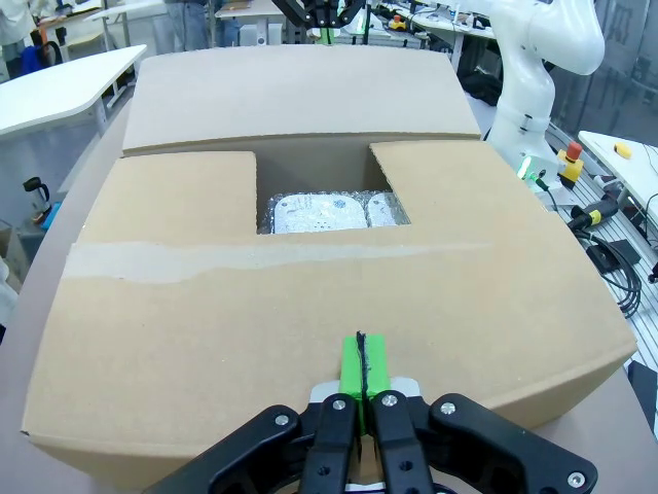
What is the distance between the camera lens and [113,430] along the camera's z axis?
12.9 centimetres

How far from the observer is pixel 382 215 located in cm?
28.4

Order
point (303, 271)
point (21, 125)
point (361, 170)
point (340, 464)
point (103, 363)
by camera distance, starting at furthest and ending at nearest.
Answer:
1. point (21, 125)
2. point (361, 170)
3. point (303, 271)
4. point (103, 363)
5. point (340, 464)

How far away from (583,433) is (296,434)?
0.28 m

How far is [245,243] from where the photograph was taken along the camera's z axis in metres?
0.21

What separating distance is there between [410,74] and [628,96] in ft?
10.27

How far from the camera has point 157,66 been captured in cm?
32.0

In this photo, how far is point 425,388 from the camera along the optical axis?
15.4 cm

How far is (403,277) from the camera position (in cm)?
20.0

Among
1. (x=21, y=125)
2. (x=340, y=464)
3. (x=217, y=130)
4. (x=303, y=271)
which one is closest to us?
(x=340, y=464)

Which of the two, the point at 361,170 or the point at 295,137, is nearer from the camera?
the point at 295,137

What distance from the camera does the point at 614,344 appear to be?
0.17m

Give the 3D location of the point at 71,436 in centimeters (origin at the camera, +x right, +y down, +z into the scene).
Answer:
(-11.2, 8.2, 12.2)

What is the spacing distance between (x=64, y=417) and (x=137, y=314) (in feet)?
0.22

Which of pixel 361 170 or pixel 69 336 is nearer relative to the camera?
pixel 69 336

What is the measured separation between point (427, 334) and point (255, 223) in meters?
0.13

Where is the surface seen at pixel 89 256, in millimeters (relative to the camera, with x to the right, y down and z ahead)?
(-144, 3, 196)

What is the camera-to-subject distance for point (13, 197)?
1.34 metres

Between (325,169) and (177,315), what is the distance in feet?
0.70

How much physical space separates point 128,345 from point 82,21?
12.586 feet

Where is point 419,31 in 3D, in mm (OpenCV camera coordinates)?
(568, -1330, 1935)

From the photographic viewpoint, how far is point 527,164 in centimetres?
65.8
